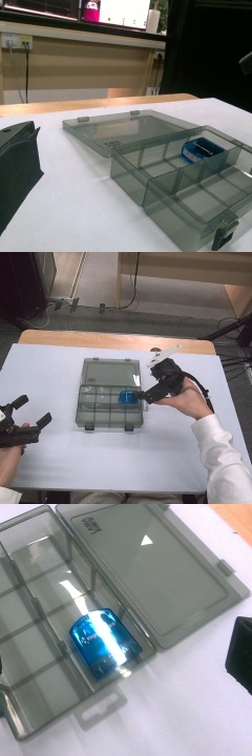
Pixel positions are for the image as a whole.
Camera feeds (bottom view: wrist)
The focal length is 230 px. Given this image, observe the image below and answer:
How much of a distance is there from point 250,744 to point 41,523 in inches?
12.02

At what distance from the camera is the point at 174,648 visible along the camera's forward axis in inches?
9.66

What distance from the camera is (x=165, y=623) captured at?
9.35 inches

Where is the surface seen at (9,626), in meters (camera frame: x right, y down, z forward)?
(-0.120, -0.004, 0.222)

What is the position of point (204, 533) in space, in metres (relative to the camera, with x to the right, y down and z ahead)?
(0.098, -0.124, 0.304)

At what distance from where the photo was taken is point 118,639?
21.0 cm

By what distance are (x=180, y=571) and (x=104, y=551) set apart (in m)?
0.091

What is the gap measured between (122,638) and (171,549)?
141 mm

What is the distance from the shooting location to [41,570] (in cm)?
25.1

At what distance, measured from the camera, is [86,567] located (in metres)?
0.238

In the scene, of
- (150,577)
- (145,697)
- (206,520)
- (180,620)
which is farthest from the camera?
(206,520)

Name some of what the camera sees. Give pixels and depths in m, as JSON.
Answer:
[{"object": "lid", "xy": [158, 567], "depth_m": 0.274}]

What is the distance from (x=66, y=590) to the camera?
0.807 feet

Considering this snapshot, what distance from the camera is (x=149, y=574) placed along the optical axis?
26.7 cm

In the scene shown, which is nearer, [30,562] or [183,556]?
[30,562]

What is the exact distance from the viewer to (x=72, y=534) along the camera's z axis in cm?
23.7

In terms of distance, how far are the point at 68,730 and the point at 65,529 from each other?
20.2 centimetres

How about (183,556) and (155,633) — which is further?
(183,556)
